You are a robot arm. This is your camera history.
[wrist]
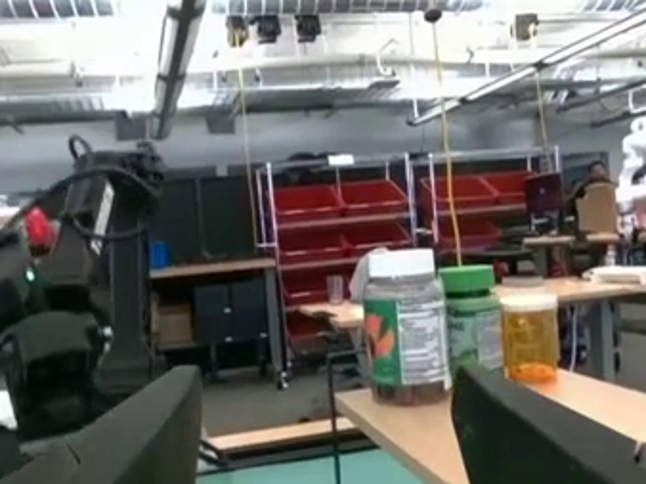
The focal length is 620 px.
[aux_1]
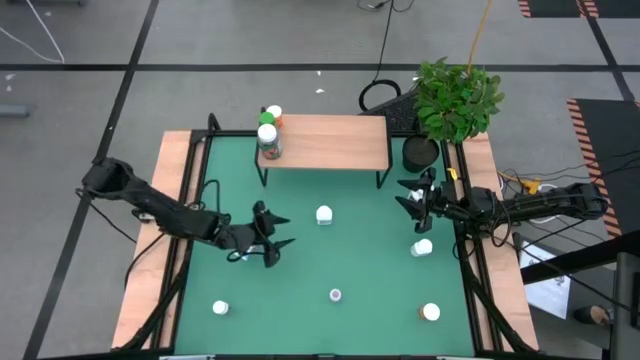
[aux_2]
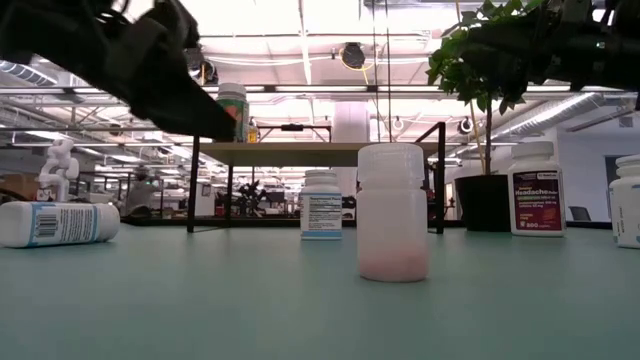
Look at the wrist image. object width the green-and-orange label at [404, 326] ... 5.8 centimeters
